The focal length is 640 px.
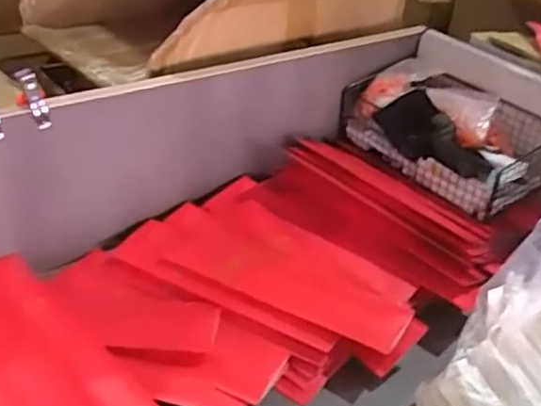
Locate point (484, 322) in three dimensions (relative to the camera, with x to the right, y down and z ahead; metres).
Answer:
(0.193, 0.108, 0.570)

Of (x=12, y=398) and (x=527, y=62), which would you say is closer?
(x=12, y=398)

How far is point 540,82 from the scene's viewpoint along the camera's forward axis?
87.4 centimetres

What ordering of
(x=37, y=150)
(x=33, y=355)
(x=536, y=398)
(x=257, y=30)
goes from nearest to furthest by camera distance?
(x=536, y=398) < (x=33, y=355) < (x=37, y=150) < (x=257, y=30)

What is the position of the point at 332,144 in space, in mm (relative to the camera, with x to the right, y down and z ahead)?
(89, -84, 928)

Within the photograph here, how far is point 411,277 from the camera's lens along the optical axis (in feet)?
2.358

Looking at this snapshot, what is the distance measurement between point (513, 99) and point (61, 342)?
67.6cm

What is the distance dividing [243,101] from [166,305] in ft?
0.918

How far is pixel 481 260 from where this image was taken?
2.362ft

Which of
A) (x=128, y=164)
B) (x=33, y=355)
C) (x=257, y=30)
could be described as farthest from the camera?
(x=257, y=30)

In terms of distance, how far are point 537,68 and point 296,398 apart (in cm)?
56.6

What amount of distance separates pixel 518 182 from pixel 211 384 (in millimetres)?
470

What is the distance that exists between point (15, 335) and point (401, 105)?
591mm

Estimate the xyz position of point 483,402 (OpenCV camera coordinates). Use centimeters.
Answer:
(17.9, 16.8, 52.9)

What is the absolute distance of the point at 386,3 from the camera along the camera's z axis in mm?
974

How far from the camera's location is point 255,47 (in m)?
0.859

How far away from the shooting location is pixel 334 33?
3.116 ft

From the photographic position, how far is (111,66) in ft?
3.106

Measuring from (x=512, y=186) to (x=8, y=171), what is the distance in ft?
1.939

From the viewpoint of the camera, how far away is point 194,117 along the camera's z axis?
0.784m

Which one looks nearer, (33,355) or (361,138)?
(33,355)

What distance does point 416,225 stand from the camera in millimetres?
759
